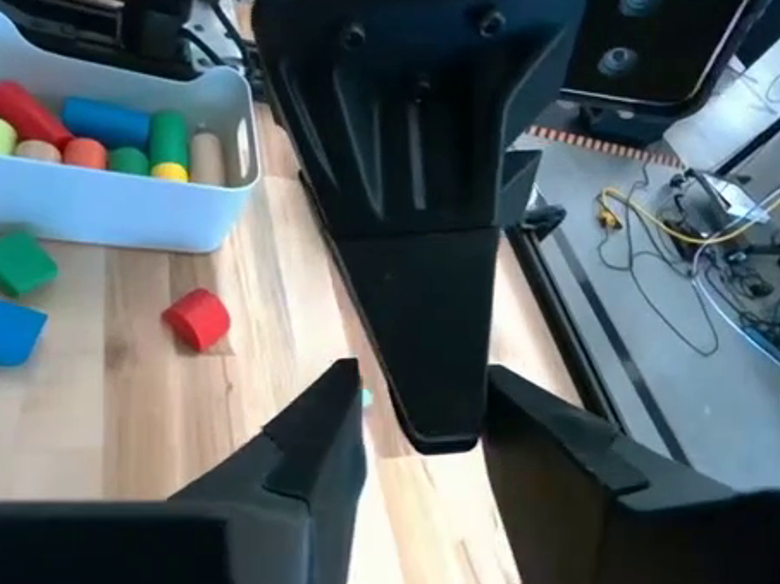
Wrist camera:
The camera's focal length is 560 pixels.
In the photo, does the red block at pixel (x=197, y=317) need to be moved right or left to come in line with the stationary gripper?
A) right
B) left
A
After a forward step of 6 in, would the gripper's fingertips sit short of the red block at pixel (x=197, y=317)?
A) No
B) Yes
B
